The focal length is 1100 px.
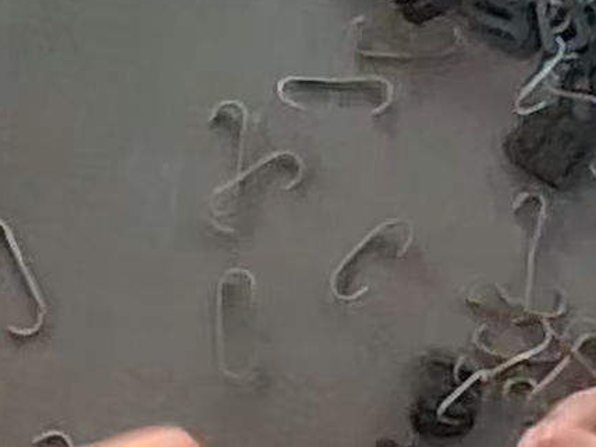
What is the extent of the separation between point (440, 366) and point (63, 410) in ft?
0.477

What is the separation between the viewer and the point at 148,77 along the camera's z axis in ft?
1.388

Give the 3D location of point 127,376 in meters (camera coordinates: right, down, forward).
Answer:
(-0.065, 0.058, 0.413)

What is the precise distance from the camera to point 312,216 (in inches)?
16.83

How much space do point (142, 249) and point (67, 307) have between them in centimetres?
3.6

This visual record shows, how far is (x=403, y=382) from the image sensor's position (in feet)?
1.390

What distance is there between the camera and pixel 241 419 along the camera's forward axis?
41.7 centimetres

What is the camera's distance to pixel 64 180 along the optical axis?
41.8 centimetres

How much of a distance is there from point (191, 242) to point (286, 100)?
6.6cm

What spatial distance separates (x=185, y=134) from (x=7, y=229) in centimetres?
7.6

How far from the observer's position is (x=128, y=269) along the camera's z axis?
1.369 ft

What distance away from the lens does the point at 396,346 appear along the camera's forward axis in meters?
0.425

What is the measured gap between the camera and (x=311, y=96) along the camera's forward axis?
17.01 inches

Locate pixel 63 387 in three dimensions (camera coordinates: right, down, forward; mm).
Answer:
(-89, 62, 411)

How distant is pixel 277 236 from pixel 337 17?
0.088 m

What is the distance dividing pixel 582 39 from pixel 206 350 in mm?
189

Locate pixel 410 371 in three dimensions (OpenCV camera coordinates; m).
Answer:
(0.043, 0.057, 0.425)

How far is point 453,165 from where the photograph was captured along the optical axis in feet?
1.432
